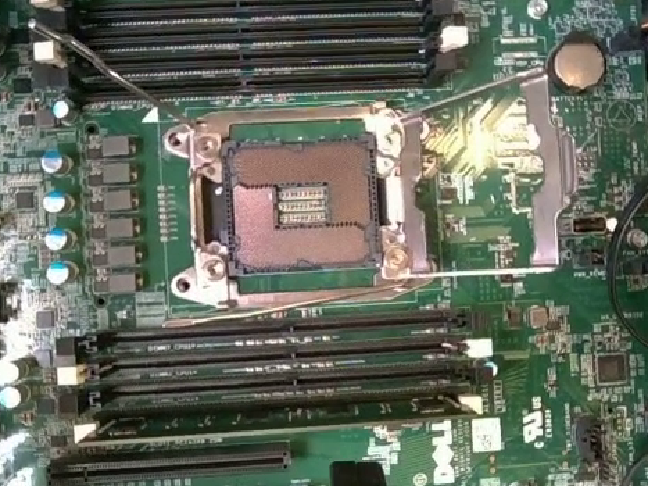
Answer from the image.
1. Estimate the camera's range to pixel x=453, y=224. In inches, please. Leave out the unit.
8.7
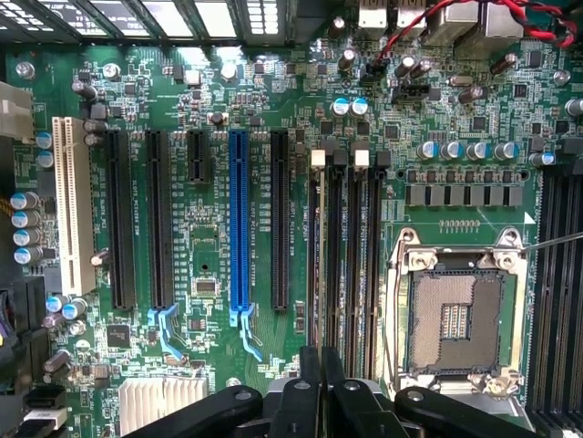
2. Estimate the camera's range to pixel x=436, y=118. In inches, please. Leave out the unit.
7.3
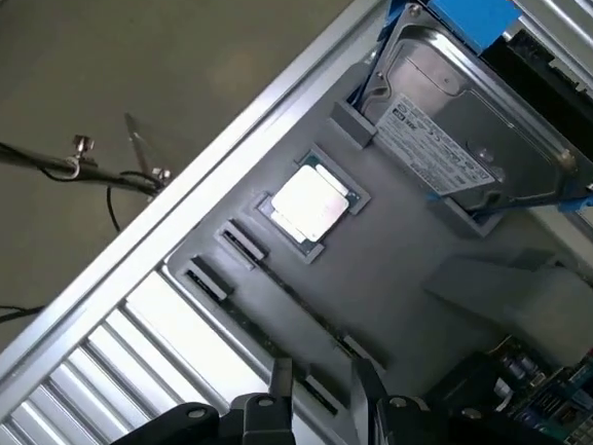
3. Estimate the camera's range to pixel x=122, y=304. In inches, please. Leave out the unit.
11.8
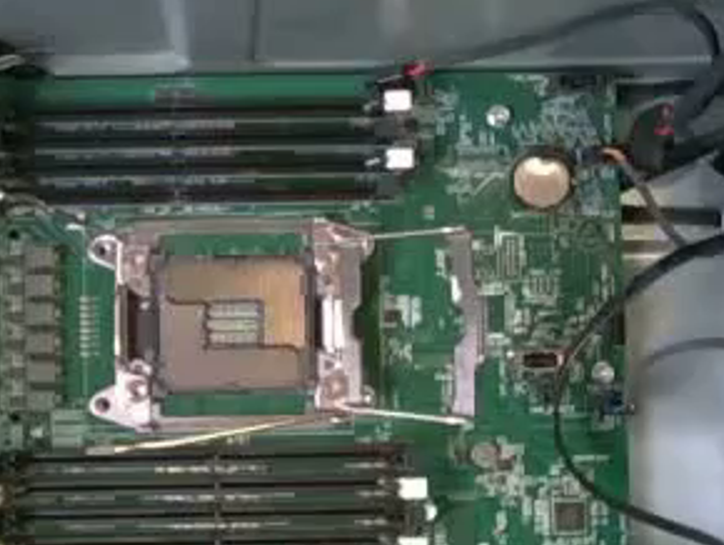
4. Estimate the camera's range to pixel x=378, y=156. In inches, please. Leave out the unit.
14.2
